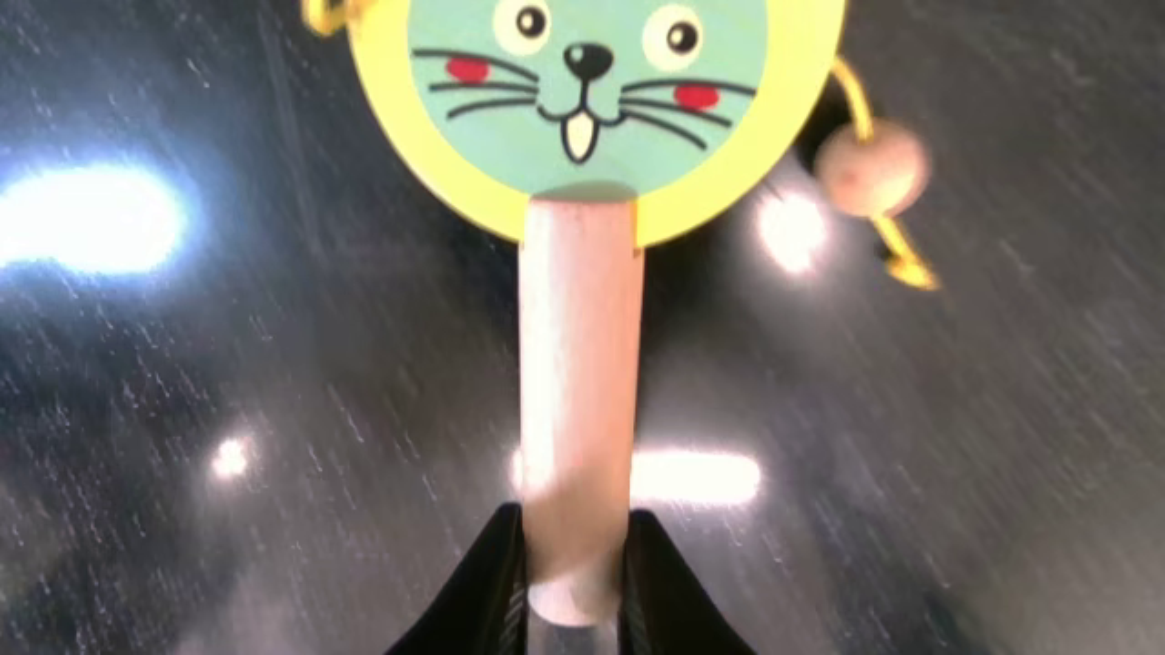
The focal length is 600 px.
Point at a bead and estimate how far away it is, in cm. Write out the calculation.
Location: (871, 171)
Endpoints: (816, 173), (928, 163)
Size in pixels = √((928 − 816)² + (173 − 163)²) = 112 px
Real size ≈ 1.4 cm
Distance = focal length × real size / size in pixels = 600 × 1.4 / 112 = 7.5 cm
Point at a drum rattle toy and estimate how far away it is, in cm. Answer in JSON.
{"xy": [588, 117], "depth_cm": 6.6}
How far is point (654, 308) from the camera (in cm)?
8.9
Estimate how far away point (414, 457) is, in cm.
10.5
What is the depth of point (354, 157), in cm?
7.9
